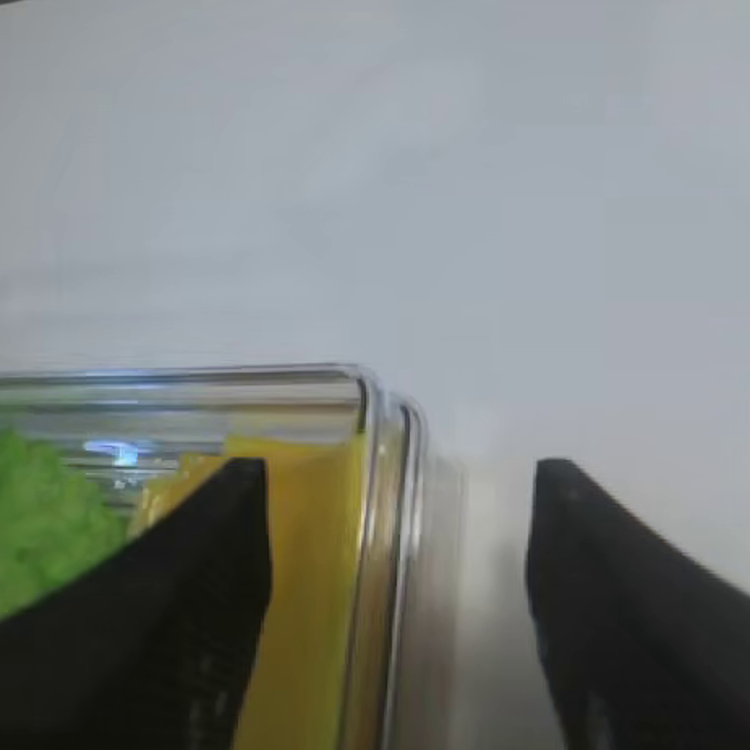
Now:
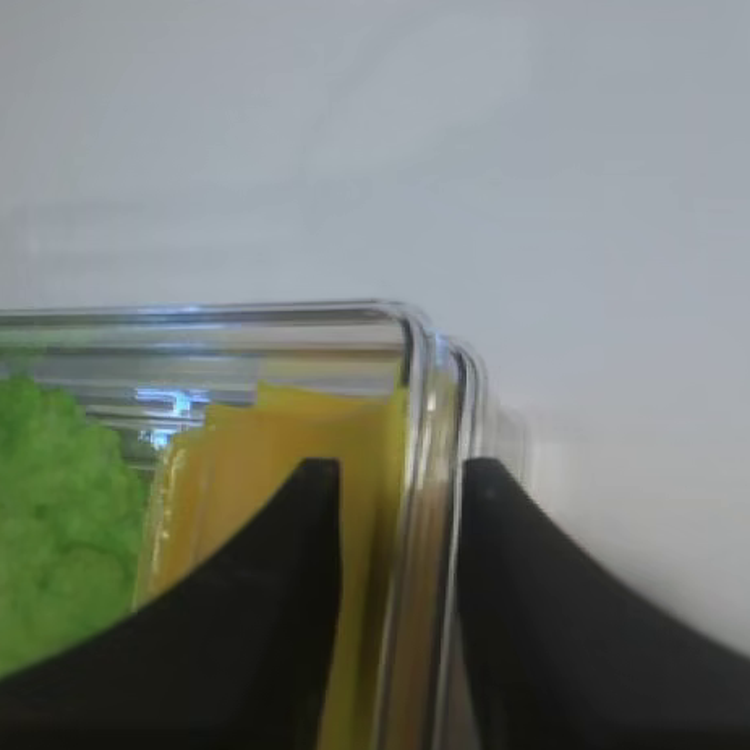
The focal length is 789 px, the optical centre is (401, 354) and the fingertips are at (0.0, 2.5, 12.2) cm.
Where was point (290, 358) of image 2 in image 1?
[261, 411]
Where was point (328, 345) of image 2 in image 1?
[297, 400]
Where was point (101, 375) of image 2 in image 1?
[82, 429]
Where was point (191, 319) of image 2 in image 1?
[166, 380]
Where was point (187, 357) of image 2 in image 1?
[162, 412]
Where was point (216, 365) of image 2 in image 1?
[189, 419]
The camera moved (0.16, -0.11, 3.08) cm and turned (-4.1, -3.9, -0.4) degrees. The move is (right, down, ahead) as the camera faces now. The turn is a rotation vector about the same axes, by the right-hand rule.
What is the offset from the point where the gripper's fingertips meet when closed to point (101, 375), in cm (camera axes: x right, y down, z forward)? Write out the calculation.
Match in image 1: (82, 429)
Lens distortion: small
Corrected for the turn = (82, 429) rotated by (4.1, 3.9, 0.4) degrees = (144, 369)
Shift in x = 144 - 101 = 43 px
Pixels from centre = 144 - 401 = -257 px
Depth = (focal length * move right - pixels from centre * move ahead) / shift = (789 * 0.16 - (-257) * 3.08) / 43 = (126.24 - (-791.56)) / 43 = 917.8 / 43 = 21.3 cm
Right of the camera = (x - centre x) * depth / focal length = (101 - 401) * 21.3 / 789 = -8.1 cm
Down from the camera = (y - centre y) * depth / focal length = (375 - 354) * 21.3 / 789 = 0.6 cm
From the fingertips = (right, down, depth) - fingertips = (-8.1, 0.6, 21.3) - (0.0, 2.5, 12.2) = (-8.1, -1.9, 9.1) cm
If I closed now, would that point be between the fingertips? no
